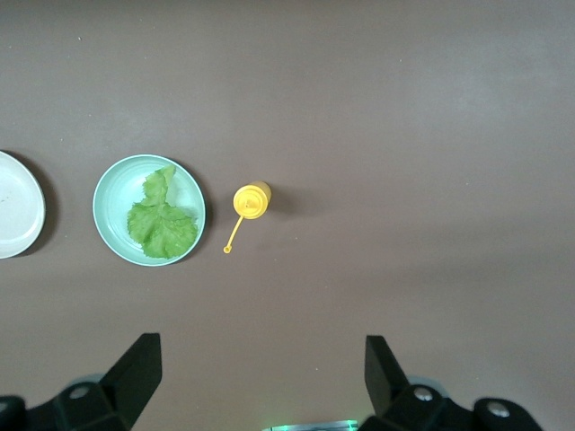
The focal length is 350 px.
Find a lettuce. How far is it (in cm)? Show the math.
Pixel: (164, 233)
Edges: (145, 181), (172, 256)
Size in the image = sqrt((172 - 145)^2 + (256 - 181)^2) = 80 px
True size: about 14.2 cm
Distance = focal length * true size / size in the image = 350 * 14.2 / 80 = 62.1 cm
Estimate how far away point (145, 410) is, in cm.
70.1
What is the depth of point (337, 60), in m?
0.587
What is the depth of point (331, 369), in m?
0.682
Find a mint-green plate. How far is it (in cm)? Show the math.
Pixel: (119, 189)
Edges: (92, 210), (205, 210)
Size in the image = 205 - 92 = 113 px
True size: about 19.9 cm
Distance = focal length * true size / size in the image = 350 * 19.9 / 113 = 61.6 cm
